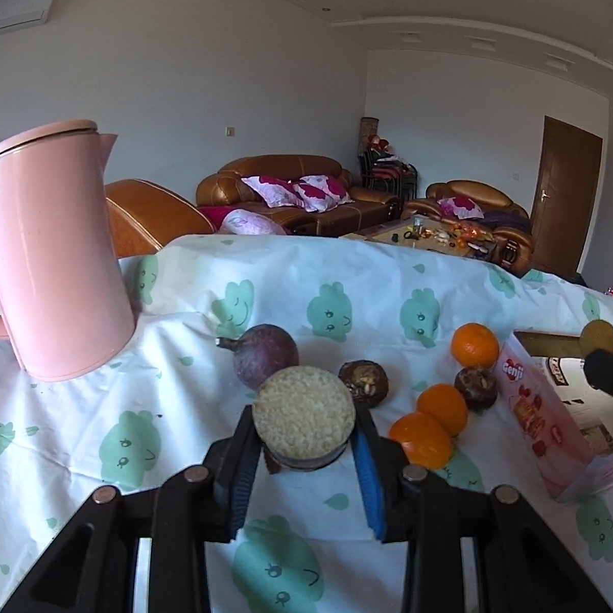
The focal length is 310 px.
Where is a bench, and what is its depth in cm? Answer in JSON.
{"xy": [58, 446], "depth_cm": 16.0}
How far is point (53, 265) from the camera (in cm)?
18.3
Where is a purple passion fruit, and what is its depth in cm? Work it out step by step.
Pixel: (265, 354)
Edge pixels: (234, 367), (288, 333)
Size in pixels = sqrt((288 - 234)**2 + (367 - 333)**2) = 64 px
Real size ~ 4.4 cm
Distance = focal length * real size / size in pixels = 310 * 4.4 / 64 = 21.3 cm
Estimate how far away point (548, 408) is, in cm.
16.9
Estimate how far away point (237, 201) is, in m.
2.22
